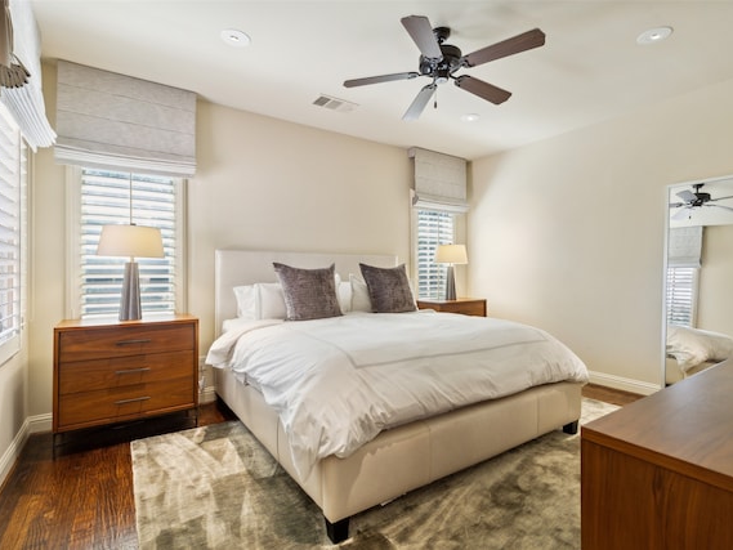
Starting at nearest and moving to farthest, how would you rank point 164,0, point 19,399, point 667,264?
point 164,0 < point 19,399 < point 667,264

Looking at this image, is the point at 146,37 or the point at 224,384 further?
the point at 224,384

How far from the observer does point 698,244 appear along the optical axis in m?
3.20

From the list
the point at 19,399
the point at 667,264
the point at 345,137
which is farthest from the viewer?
the point at 345,137

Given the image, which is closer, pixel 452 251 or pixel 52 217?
pixel 52 217

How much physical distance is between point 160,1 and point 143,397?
251cm

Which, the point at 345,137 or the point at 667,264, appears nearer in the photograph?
the point at 667,264

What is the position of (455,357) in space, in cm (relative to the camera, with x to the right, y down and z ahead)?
(49, 45, 208)

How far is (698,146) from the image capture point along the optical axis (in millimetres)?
3217

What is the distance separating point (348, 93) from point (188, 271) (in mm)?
2090

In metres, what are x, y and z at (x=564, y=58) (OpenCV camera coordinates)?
(1.43, -1.56, 2.72)

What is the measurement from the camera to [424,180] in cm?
485

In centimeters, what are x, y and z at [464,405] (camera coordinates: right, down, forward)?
(51, 68, 198)

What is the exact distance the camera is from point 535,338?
251 centimetres

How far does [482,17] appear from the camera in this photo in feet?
7.59

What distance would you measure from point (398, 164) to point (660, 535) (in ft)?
14.5

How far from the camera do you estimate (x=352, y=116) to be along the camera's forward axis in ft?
12.5

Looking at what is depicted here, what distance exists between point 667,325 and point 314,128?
391cm

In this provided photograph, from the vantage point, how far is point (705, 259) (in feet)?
10.3

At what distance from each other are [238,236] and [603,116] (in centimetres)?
376

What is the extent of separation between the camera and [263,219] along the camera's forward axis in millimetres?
3805

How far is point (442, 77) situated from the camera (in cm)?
248

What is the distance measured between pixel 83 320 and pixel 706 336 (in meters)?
4.94
